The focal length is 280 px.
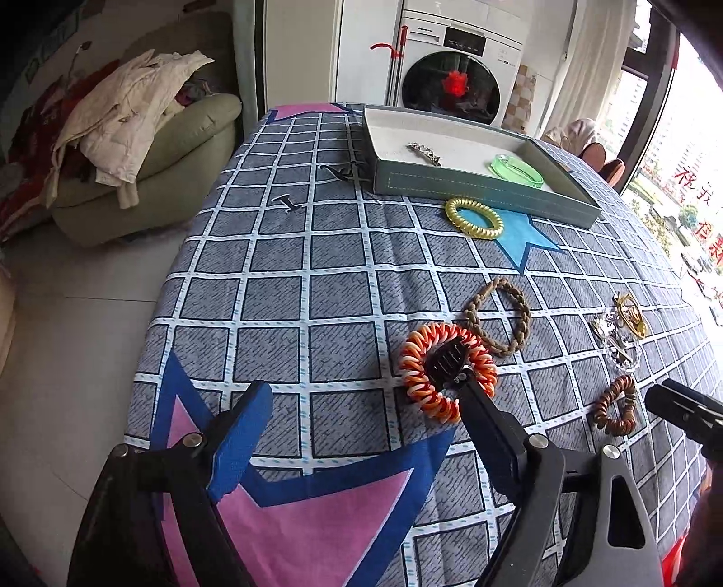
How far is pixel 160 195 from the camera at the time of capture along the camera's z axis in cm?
72.8

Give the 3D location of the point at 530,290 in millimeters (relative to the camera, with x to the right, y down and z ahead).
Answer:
(128, -14, 188)

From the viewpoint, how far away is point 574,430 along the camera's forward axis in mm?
125

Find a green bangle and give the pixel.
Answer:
[517, 169]

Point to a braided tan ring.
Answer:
[496, 316]

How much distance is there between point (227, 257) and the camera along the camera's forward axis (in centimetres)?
18.5

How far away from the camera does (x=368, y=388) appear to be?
0.458 feet

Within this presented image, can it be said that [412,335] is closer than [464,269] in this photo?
Yes

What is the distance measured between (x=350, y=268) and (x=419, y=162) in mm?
184

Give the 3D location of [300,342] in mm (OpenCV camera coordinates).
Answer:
(-36, 19, 153)

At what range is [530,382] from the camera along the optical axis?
0.474 feet

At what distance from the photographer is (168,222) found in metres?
0.857

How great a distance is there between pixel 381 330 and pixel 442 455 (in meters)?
0.076

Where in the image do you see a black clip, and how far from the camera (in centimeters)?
(447, 366), 12.8 centimeters

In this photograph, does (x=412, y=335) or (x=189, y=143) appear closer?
(x=412, y=335)

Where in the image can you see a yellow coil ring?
[474, 217]

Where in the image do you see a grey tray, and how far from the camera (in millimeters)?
[474,186], 229 millimeters

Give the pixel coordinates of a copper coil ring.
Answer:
(617,405)

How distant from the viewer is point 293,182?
247 mm

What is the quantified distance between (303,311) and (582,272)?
10.19 inches

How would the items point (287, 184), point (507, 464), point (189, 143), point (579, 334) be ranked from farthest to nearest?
point (189, 143) > point (287, 184) > point (579, 334) > point (507, 464)

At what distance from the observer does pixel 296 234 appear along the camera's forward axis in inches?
7.96

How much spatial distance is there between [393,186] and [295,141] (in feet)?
0.595
